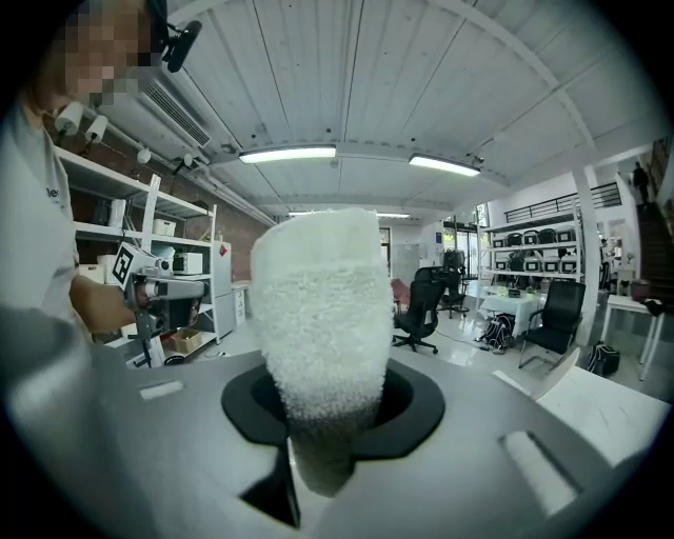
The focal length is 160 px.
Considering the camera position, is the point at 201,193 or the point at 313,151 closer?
the point at 313,151

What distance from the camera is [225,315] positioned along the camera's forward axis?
2247mm

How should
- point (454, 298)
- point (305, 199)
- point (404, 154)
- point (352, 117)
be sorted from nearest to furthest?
point (352, 117) → point (404, 154) → point (454, 298) → point (305, 199)

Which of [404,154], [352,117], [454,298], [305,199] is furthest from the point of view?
[305,199]

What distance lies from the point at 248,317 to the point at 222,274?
52.89 inches

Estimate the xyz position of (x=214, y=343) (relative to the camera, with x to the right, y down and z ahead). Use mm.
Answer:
(-1871, 1210, 1884)

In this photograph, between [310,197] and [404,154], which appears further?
[310,197]

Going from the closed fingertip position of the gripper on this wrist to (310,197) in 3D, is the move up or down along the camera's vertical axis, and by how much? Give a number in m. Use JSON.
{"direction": "up", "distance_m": 1.752}

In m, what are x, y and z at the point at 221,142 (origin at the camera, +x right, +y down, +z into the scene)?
(-1.679, -1.741, 1.638)

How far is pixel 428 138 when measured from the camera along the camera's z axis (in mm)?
1698

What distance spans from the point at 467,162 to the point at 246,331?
191.58 inches

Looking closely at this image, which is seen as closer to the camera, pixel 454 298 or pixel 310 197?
pixel 454 298

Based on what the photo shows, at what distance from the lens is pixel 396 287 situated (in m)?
2.977

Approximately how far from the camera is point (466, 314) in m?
3.029

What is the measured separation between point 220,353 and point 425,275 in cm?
277.7

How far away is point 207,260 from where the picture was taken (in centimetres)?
189.4

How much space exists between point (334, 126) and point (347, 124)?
0.164 metres

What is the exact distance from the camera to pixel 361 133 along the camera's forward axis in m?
1.764

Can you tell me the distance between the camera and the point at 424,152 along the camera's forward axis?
6.570 feet

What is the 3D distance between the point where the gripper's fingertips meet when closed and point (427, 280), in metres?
1.770

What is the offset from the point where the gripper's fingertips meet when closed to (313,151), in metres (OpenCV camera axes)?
(-0.292, -1.389, 1.537)

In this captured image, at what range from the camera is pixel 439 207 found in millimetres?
4010

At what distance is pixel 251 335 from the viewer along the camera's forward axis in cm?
236.2

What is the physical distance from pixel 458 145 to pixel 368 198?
2452 mm

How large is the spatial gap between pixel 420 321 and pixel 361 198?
328.7 cm

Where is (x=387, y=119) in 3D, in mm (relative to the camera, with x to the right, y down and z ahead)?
(587, -1747, 1486)

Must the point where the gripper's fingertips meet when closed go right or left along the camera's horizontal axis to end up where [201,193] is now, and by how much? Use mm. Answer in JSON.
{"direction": "left", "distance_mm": 2450}
